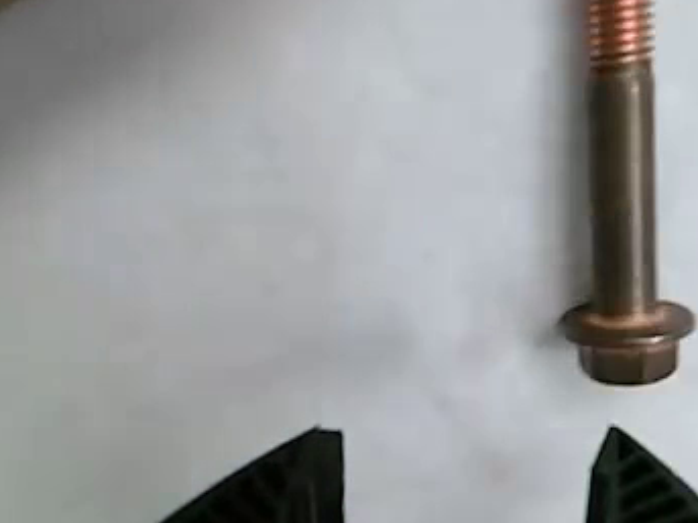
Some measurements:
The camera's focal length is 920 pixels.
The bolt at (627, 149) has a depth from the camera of 14.2cm.
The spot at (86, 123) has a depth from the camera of 15.6cm.
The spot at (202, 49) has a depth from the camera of 15.2cm.
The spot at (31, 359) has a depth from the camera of 16.8cm.
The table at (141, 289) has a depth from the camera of 16.3cm.
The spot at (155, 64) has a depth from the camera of 15.3cm.
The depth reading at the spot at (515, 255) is 15.6cm.
